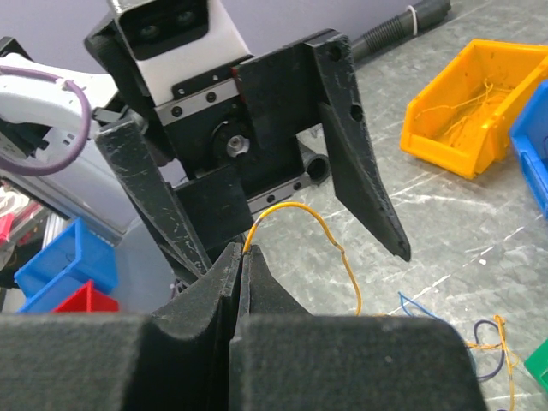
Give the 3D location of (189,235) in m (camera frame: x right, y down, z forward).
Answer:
(-0.042, 0.015, 0.182)

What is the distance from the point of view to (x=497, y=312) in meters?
0.399

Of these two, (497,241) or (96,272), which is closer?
(497,241)

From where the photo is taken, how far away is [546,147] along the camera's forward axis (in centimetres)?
45.2

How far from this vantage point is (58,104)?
0.378 meters

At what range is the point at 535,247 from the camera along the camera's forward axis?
417 millimetres

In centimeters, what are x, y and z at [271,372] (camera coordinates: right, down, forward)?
(0.0, 1.3, 3.0)

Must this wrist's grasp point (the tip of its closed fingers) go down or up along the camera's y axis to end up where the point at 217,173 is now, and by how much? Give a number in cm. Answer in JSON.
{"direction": "up", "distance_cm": 3.7}

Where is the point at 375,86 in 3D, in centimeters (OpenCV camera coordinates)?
(19.5, -22.8, 72.2)

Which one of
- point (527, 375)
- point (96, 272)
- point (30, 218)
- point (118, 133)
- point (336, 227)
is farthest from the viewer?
point (30, 218)

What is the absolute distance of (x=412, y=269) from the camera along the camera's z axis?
474 mm

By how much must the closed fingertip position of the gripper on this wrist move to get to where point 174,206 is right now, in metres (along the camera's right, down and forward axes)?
(-0.038, -0.017, 0.034)

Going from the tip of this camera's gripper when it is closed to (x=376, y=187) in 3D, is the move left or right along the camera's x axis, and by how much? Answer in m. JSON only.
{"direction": "right", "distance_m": 0.065}

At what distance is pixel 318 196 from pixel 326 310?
0.201 metres

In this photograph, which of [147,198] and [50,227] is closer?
[147,198]

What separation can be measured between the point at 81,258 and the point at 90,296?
0.082 m

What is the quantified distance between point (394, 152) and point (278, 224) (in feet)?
0.728

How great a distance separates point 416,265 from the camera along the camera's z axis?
1.554ft

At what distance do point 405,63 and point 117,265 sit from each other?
73.3 cm

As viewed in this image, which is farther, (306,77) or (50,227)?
(50,227)

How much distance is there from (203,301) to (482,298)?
16.45 inches

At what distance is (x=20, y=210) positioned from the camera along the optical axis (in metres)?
1.309

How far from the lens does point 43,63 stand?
0.640 meters

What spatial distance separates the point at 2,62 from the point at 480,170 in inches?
23.88

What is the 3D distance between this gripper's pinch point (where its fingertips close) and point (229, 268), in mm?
39

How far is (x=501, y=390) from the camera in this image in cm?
36.0

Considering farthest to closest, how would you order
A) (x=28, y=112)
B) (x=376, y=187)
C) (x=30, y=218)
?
1. (x=30, y=218)
2. (x=28, y=112)
3. (x=376, y=187)
